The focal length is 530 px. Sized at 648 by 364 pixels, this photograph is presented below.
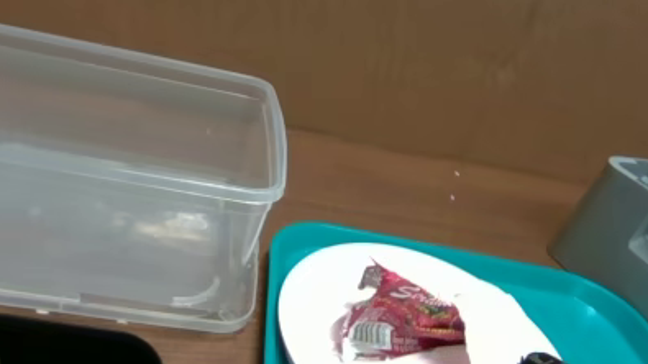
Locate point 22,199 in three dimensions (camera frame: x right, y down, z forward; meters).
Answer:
(-0.158, 0.009, 0.262)

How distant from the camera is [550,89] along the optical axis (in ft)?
2.127

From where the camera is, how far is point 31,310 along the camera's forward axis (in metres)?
0.288

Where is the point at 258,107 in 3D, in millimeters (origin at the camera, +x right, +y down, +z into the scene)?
(-53, -59, 418)

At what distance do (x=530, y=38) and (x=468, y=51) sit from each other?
2.70 inches

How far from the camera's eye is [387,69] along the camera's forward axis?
1.989ft

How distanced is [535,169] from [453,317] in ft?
1.409

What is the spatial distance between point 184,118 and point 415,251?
0.218 metres

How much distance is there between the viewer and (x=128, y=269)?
1.003 feet

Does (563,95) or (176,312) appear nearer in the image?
(176,312)

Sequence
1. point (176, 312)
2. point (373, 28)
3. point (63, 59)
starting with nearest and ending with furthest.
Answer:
point (176, 312), point (63, 59), point (373, 28)

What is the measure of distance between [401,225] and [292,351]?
221mm

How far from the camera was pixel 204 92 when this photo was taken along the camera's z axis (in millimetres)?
420

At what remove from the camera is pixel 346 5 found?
0.563 metres

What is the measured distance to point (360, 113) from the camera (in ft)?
2.062

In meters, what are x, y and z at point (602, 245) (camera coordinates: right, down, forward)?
(0.239, 0.055, 0.489)

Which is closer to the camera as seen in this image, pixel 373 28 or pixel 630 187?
pixel 630 187

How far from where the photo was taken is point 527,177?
0.688 m

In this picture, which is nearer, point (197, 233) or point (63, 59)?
point (197, 233)

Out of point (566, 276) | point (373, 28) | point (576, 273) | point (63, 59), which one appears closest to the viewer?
point (63, 59)

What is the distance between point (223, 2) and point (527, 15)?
32.4 centimetres

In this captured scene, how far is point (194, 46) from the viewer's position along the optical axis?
561 mm

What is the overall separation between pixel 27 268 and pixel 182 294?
0.308ft
